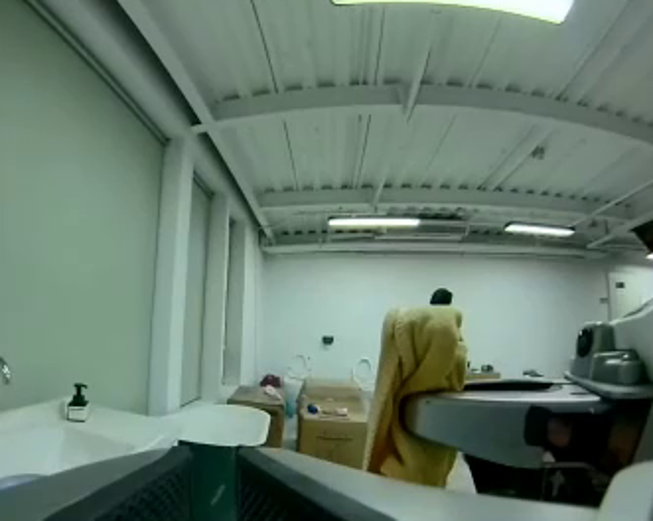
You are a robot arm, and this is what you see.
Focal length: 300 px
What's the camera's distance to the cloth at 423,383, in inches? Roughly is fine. About 6 in
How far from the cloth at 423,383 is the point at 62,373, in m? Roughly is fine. About 1.45 m
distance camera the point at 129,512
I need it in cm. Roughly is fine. About 5 cm
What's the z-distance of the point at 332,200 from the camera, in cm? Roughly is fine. About 379 cm
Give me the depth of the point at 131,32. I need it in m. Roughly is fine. About 1.27 m
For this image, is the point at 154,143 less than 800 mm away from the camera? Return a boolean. False
